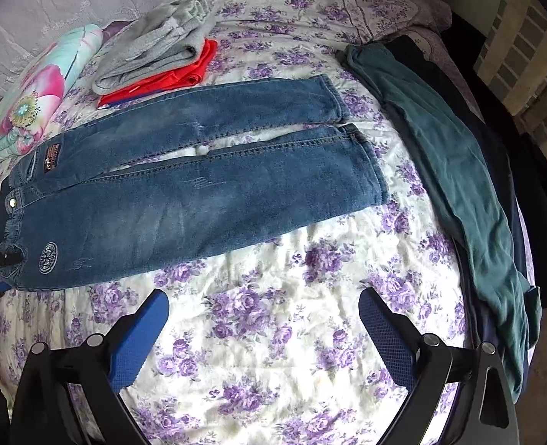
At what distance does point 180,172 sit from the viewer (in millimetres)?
268

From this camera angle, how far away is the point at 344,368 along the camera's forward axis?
196mm

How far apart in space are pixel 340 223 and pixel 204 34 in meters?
0.387

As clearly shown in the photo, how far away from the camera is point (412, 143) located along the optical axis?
290 mm

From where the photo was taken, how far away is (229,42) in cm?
39.3

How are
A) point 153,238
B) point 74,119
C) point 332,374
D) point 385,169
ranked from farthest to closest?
1. point 74,119
2. point 385,169
3. point 153,238
4. point 332,374

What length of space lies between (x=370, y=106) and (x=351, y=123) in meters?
0.072

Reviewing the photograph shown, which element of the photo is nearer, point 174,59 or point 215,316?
point 215,316

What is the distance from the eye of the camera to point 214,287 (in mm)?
231

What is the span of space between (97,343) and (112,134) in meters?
0.348

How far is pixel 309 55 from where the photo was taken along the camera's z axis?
377mm

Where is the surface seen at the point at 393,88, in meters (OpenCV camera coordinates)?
(0.213, -0.236, 0.329)

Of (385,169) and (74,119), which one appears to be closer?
(385,169)

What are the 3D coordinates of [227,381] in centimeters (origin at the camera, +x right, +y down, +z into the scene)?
(-4.4, 15.8, 19.3)

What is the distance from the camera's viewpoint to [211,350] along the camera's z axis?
8.08 inches

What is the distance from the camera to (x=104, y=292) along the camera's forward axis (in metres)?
0.222

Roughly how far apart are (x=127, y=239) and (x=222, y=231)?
0.117 metres
